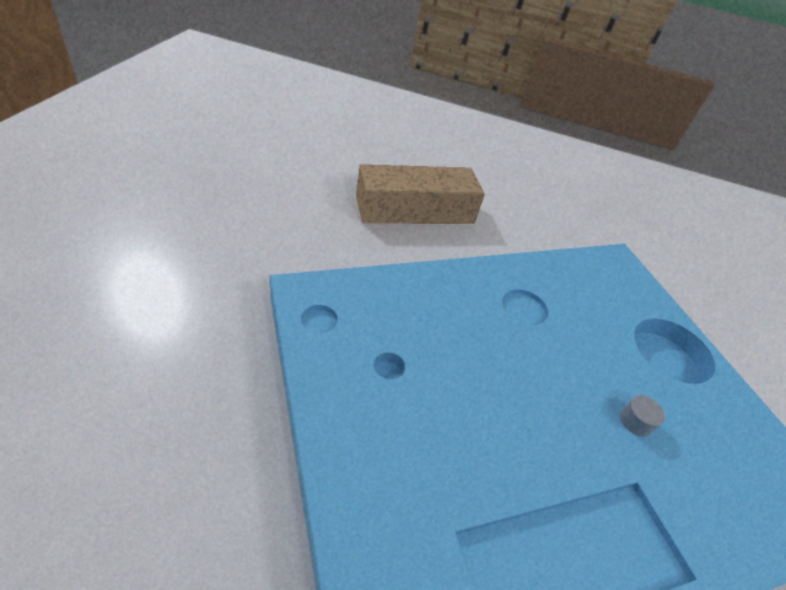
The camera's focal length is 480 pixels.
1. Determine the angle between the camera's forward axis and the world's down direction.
approximately 44°
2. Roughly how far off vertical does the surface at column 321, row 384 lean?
approximately 90°
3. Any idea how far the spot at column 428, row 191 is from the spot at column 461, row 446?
approximately 15 centimetres
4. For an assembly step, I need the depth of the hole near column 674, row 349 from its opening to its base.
approximately 1 centimetre
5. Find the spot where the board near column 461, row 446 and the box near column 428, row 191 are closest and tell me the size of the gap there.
approximately 5 centimetres
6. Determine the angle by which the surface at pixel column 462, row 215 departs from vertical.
approximately 0°
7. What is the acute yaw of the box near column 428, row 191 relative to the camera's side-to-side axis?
approximately 10°
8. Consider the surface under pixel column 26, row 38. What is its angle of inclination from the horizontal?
approximately 90°
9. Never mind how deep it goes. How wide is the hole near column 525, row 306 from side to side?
approximately 2 centimetres
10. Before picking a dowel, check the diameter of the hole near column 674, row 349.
approximately 4 centimetres
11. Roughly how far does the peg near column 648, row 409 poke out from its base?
approximately 1 centimetre
